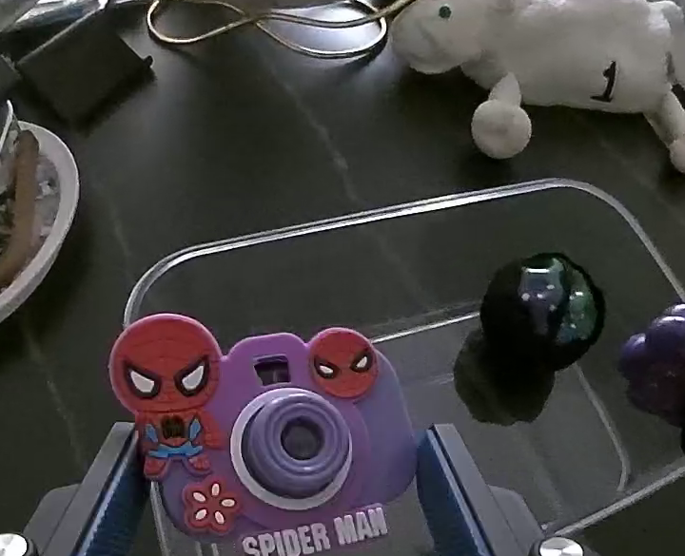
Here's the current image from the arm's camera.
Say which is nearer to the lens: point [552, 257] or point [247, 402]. point [247, 402]
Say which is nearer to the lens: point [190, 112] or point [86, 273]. point [86, 273]
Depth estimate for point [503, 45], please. It's 428 mm away.
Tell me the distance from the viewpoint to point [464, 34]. Somewhere near 425 mm.
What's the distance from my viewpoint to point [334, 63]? The depth is 485 mm.
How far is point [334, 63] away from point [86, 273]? Just about 282 mm.
